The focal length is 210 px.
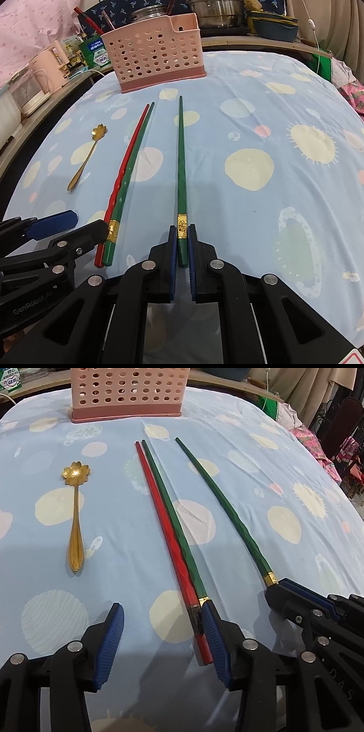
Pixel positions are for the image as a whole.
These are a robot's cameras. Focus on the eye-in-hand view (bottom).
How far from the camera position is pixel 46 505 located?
0.150m

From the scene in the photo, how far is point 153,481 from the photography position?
185 mm

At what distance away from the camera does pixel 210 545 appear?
0.530 ft

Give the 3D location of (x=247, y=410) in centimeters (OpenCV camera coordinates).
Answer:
(17.8, -35.8, 42.4)

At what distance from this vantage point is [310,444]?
770 millimetres

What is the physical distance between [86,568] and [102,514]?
0.050m

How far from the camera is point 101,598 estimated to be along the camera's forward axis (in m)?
0.122

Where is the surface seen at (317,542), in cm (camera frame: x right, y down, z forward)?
(15.5, -0.9, 19.8)

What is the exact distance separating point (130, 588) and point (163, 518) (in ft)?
0.209

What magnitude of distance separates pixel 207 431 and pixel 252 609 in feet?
0.846

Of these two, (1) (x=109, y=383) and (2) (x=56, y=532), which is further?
(1) (x=109, y=383)

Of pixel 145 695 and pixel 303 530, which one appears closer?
pixel 145 695

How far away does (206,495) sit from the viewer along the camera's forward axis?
192 millimetres

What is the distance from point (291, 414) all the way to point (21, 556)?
1274mm

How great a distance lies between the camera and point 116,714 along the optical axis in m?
0.086

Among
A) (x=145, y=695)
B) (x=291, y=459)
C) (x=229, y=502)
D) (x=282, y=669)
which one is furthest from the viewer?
(x=291, y=459)

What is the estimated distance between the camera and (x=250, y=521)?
0.187 metres

